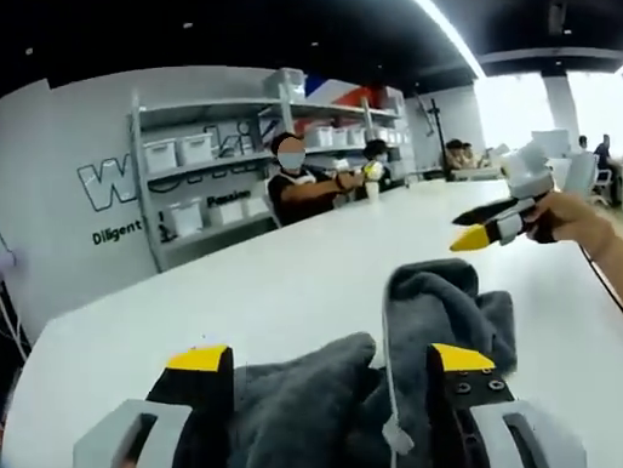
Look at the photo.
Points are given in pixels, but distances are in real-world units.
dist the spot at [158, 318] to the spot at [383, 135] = 3.96m
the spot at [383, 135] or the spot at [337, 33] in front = The spot at [337, 33]
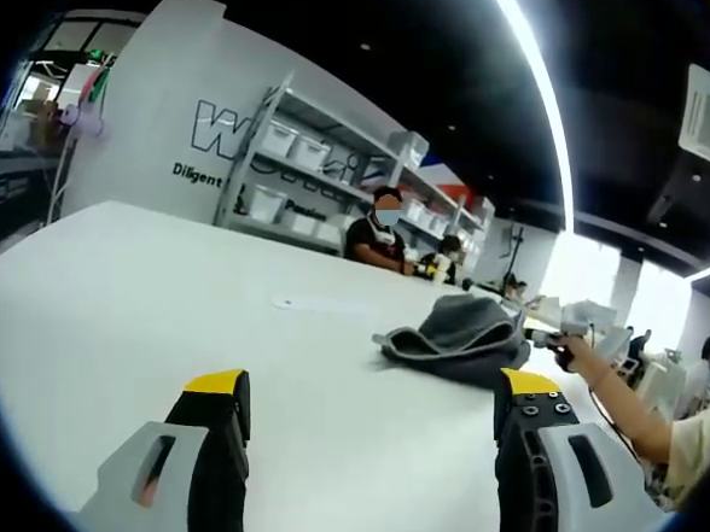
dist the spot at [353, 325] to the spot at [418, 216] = 3.01m
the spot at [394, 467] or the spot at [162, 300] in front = The spot at [394, 467]
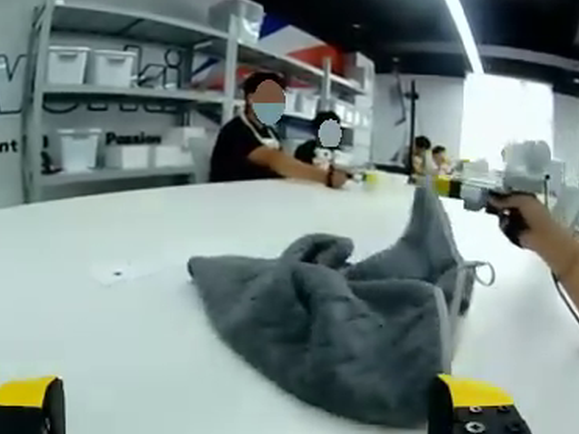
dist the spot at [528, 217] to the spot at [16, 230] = 0.87m
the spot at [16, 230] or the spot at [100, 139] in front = The spot at [16, 230]
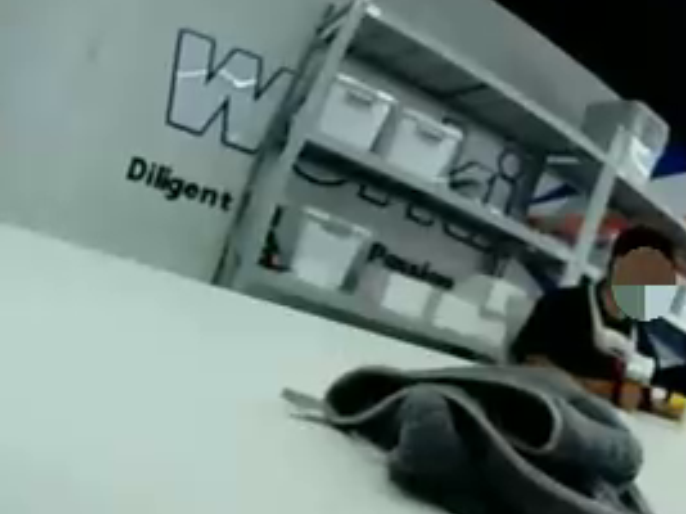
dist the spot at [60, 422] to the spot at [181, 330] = 0.29m
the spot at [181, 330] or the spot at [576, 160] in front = The spot at [181, 330]
